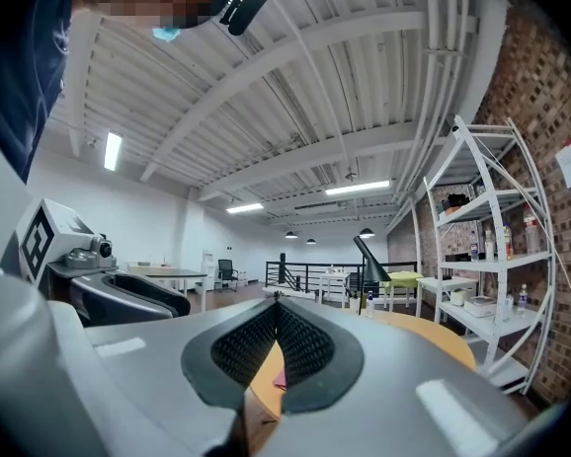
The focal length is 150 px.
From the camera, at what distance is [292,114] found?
1.658 m

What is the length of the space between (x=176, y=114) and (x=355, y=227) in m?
5.032

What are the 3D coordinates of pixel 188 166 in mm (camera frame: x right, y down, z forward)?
(-2016, -1291, 2603)

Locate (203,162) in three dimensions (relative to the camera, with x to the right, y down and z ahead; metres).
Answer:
(-1.604, -1.307, 2.553)

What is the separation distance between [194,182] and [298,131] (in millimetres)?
2801

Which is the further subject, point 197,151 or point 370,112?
point 197,151

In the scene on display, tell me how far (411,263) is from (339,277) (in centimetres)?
182.2

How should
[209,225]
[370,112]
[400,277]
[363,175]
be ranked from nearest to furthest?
[370,112]
[400,277]
[363,175]
[209,225]

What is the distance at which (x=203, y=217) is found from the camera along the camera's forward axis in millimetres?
3737

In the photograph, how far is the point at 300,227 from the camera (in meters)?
5.034

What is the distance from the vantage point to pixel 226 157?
249.4 centimetres

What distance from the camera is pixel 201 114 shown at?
1.257 metres

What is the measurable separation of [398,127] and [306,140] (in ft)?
4.527

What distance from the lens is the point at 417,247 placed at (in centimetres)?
268.8

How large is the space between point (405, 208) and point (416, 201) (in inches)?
28.68

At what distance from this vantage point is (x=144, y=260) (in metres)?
2.475

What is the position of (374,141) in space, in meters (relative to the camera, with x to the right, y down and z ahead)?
(1.245, -1.189, 1.708)

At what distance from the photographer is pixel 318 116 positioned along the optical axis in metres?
1.719

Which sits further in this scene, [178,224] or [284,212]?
[284,212]

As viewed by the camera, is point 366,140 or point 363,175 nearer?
point 366,140

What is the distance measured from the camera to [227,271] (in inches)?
162.20

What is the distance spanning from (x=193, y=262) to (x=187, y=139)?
2889 mm

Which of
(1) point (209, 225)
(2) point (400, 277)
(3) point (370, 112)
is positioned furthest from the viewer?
(1) point (209, 225)
